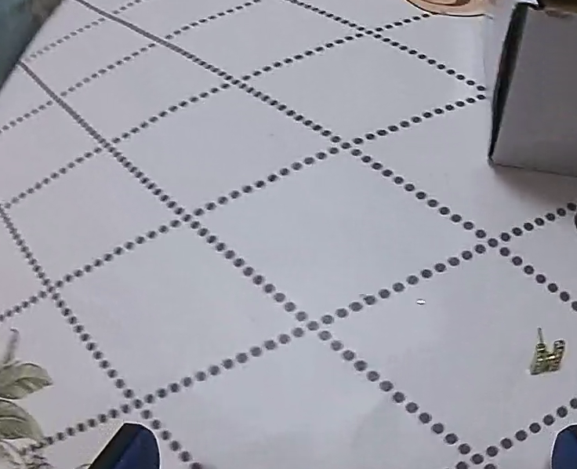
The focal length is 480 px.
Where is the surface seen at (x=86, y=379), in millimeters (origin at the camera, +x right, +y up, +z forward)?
(-72, -48, 153)

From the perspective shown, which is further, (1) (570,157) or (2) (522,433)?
(1) (570,157)

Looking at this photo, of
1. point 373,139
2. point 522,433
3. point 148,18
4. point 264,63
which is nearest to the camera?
point 522,433

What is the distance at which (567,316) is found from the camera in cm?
12.9

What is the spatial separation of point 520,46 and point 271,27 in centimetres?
13.8

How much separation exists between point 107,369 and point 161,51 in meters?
0.16

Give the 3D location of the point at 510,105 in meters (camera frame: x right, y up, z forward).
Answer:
(0.065, 0.040, 0.130)

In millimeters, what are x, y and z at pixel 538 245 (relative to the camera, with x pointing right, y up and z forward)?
(81, -2, 141)

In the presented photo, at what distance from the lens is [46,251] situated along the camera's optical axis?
183 mm

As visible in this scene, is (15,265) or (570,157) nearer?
(570,157)

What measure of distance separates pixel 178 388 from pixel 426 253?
9.0cm

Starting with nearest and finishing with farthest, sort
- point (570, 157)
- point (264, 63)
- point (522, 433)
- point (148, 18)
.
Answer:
point (522, 433) → point (570, 157) → point (264, 63) → point (148, 18)

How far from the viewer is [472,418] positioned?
12.2cm

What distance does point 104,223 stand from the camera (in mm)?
182

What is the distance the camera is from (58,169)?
0.20 metres

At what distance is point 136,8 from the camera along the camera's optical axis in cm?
25.6

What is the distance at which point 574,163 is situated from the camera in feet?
0.47

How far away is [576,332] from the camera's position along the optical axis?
0.413 feet

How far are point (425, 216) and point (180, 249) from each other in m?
0.09

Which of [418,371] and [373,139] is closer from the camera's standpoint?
[418,371]

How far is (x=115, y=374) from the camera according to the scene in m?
0.15

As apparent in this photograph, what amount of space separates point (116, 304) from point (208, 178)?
2.26 inches

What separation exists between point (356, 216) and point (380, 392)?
0.06 m
